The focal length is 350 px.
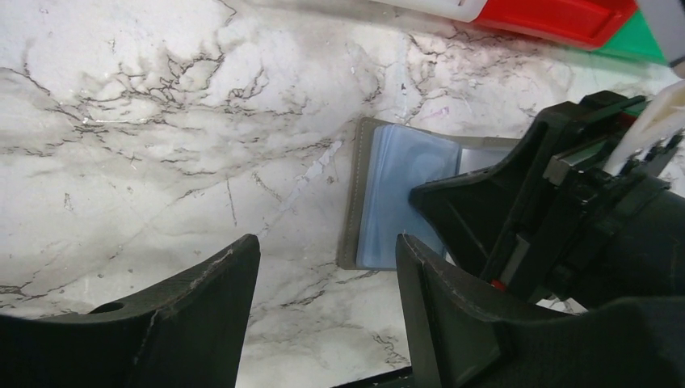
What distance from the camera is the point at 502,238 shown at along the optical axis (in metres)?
0.158

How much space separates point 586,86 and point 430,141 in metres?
0.180

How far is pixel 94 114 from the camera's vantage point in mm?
185

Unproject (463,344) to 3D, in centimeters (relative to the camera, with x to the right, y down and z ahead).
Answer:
(2.4, 3.0, 7.0)

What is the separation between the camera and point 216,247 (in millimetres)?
212

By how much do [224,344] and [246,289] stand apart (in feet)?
0.085

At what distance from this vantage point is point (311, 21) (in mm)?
221

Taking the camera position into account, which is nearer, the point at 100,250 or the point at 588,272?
the point at 588,272

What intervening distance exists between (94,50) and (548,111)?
0.221m

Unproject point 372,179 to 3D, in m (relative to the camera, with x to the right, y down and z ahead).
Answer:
(0.018, -0.013, 0.240)

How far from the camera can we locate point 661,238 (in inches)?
4.66

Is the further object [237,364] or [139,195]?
[139,195]

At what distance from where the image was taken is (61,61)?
17.8 centimetres

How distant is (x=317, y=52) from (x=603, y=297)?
0.198 metres

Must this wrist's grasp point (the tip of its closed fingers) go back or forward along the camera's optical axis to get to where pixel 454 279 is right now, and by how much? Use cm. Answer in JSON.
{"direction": "back", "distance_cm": 5.5}

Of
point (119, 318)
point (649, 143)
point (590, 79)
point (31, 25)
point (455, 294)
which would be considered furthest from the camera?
point (590, 79)

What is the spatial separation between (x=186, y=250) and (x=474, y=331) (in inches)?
7.28

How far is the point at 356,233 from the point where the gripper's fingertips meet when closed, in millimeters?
96

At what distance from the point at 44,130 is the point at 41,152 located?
1.1 cm

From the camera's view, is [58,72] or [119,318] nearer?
[119,318]

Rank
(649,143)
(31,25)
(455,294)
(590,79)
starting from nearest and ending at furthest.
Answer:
(455,294) → (649,143) → (31,25) → (590,79)

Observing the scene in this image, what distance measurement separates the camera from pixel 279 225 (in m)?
0.224

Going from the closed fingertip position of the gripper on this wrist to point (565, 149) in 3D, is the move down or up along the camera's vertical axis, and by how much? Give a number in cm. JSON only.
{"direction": "up", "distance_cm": 3.7}

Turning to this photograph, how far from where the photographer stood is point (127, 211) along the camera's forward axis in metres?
0.194

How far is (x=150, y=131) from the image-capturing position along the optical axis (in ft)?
0.639

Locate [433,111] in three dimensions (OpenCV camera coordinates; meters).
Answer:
(0.064, -0.063, 0.257)

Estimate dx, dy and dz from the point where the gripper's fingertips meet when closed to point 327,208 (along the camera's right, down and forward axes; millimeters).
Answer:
(-5, -12, 86)
